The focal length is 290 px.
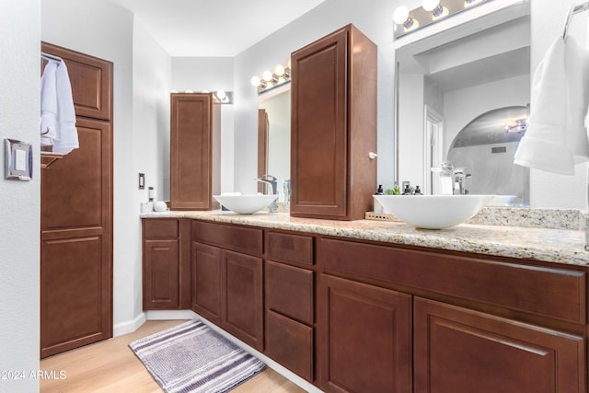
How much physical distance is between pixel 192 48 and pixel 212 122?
83cm

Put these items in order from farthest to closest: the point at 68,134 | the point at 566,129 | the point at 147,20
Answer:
the point at 147,20 > the point at 68,134 > the point at 566,129

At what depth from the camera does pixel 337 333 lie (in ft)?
4.21

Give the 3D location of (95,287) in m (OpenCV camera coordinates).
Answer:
(-1.44, 0.66, 2.06)

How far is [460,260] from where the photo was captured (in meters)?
0.92

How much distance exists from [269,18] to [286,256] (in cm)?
201

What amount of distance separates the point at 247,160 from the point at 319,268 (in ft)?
5.75

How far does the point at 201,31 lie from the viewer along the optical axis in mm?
2568

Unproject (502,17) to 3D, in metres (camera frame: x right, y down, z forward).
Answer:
(1.02, -0.88, 1.41)

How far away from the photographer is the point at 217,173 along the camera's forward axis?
294 centimetres

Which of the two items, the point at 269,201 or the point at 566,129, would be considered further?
the point at 269,201

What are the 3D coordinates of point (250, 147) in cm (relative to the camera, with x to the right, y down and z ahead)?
(-43, -48, 281)

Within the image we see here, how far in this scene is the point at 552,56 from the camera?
886mm

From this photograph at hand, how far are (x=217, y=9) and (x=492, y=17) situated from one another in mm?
1905

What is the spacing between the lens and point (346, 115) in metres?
1.64

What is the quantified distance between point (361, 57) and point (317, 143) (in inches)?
22.1

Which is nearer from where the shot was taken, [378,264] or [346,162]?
[378,264]

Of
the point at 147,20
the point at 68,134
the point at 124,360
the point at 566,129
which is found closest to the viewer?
the point at 566,129

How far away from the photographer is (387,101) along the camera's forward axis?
1.82 meters

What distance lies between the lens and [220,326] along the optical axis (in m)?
1.98

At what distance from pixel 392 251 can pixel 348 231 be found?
0.20 meters

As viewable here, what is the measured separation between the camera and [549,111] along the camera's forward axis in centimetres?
88

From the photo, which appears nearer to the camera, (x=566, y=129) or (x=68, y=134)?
(x=566, y=129)
